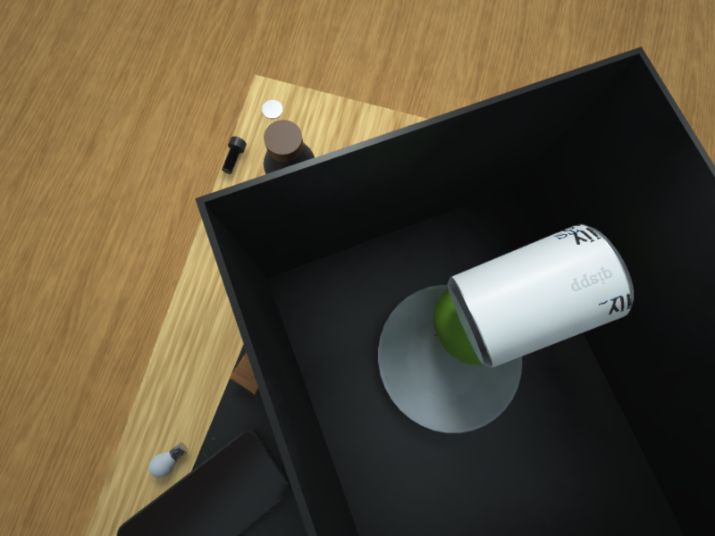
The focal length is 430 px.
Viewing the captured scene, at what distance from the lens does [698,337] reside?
1.035 ft

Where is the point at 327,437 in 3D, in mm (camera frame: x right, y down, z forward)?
(-30, 167, 423)

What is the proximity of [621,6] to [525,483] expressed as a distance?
2.018 m

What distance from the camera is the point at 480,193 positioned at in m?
0.460

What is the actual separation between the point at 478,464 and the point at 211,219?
34.8 cm

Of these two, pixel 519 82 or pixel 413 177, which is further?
pixel 519 82

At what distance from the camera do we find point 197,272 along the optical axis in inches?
18.03

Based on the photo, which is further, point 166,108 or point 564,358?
point 166,108

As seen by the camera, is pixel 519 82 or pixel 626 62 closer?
pixel 626 62

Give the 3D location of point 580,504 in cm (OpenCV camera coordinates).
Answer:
(21.7, 23.0, 41.8)

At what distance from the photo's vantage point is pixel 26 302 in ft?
4.494

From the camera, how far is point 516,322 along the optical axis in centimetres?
29.0

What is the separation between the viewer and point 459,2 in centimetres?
169.4

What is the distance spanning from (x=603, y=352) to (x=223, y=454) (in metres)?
0.389

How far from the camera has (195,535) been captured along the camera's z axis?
1.294ft

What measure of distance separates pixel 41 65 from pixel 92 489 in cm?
146.7

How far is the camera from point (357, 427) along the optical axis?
42.6 cm
